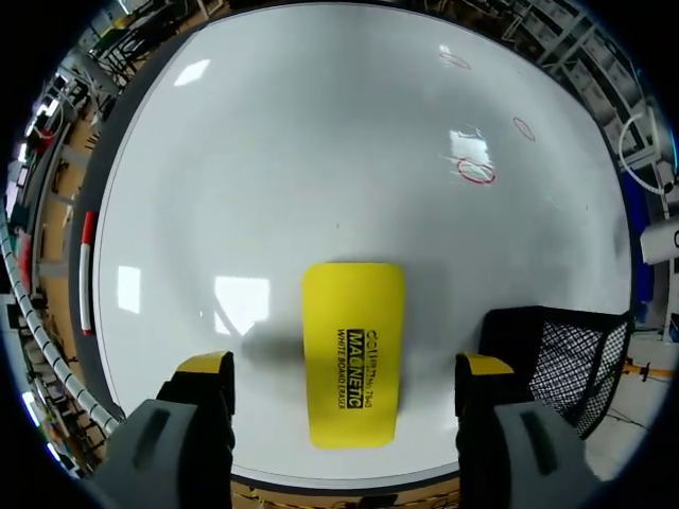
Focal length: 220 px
**Checking: how far is point column 230, row 312 from point column 224, row 172 (inches)?**
3.8 inches.

**Checking: how far is point column 246, row 157 from point column 524, row 259 (inches)?**
8.9 inches.

**Checking: how far is point column 193, row 365 from point column 450, row 287 (inches)?**
5.8 inches.

